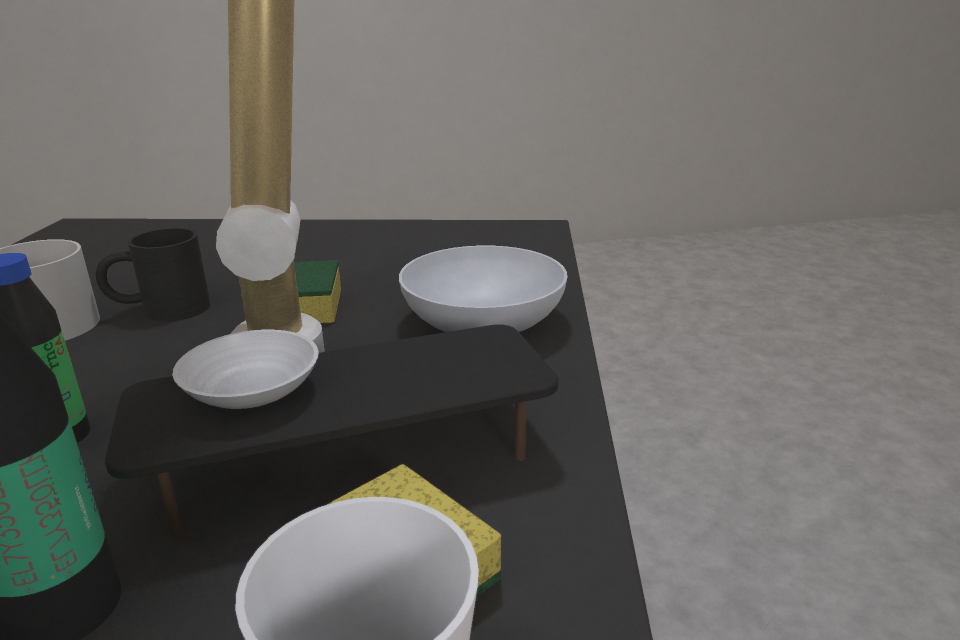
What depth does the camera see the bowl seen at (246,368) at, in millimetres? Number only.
500

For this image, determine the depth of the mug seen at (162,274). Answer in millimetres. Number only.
708

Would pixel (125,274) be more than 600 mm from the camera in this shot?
yep

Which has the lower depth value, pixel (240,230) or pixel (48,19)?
pixel (240,230)

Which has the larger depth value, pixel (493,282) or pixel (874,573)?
pixel (874,573)

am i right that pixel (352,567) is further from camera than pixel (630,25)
nope

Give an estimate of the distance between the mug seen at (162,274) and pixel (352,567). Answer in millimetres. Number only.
499

